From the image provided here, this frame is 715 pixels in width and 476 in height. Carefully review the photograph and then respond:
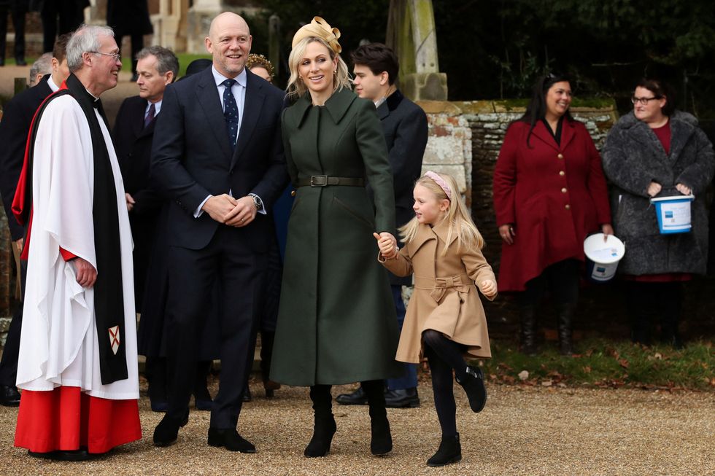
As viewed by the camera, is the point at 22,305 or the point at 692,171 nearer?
the point at 22,305

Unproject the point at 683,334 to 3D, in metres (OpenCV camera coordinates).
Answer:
(2.47, 0.73, 18.41)

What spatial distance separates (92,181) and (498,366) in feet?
20.1

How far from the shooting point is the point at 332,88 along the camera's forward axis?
11273 millimetres

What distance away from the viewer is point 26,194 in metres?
11.2

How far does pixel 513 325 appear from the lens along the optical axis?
1827 centimetres

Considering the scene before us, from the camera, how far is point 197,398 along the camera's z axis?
45.4 feet

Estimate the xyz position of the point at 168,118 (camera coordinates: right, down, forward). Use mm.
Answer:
(-889, -562, 11430)

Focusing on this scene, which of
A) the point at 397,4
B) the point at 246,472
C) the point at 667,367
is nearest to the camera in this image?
the point at 246,472

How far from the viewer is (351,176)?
11.2m

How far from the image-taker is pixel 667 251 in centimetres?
1691

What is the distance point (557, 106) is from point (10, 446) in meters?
6.50

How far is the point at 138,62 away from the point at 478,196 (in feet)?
14.8

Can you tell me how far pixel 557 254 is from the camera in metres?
16.6

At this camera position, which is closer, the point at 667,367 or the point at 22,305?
the point at 22,305

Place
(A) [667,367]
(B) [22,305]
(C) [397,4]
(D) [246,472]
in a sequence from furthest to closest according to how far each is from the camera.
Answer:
(C) [397,4] > (A) [667,367] > (B) [22,305] > (D) [246,472]

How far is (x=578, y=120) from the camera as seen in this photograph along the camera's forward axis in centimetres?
1823

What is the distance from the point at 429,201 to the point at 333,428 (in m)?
1.13

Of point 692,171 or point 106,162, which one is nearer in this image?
point 106,162

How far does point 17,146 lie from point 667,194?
5120 mm

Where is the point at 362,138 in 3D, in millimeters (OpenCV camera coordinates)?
(25, -453, 11023)

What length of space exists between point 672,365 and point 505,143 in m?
2.03

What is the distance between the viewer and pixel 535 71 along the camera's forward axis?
21.7 metres
